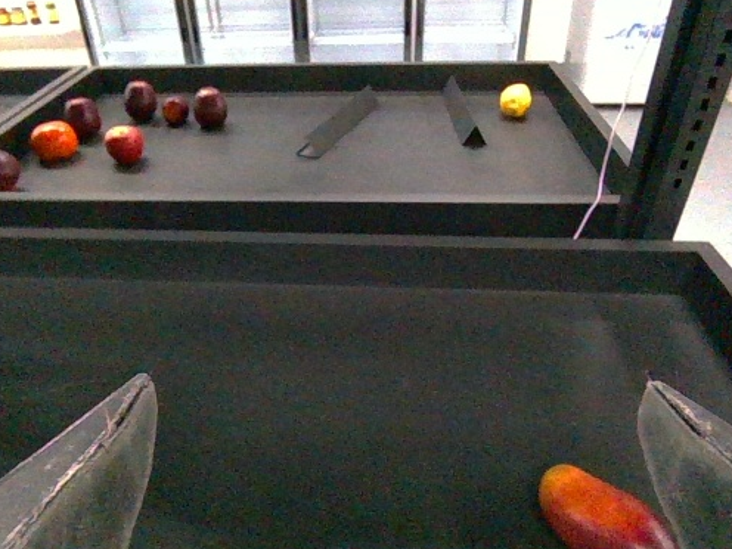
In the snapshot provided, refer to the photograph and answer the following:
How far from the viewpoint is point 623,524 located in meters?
0.469

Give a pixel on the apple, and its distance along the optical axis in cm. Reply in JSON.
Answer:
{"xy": [124, 145], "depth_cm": 110.5}

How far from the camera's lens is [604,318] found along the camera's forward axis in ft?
2.511

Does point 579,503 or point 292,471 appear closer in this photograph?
point 579,503

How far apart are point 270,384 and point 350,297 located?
0.610ft

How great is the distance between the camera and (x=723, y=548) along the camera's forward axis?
0.082m

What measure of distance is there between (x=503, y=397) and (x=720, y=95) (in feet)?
1.404

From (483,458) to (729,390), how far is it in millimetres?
304

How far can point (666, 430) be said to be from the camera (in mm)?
95

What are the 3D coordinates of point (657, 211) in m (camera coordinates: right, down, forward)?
(0.380, -0.082, 0.773)

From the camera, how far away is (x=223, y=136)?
1238 millimetres

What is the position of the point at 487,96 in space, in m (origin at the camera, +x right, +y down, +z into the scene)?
(0.300, -0.439, 1.453)

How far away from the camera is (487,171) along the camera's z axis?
42.84 inches

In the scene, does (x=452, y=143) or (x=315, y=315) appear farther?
(x=452, y=143)

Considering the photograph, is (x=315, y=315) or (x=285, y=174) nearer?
(x=315, y=315)

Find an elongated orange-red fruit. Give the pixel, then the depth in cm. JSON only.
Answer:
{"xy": [610, 529], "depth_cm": 47.1}

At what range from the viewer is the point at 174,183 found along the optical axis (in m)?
1.051

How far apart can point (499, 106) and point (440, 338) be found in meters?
0.832

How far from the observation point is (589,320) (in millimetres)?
760
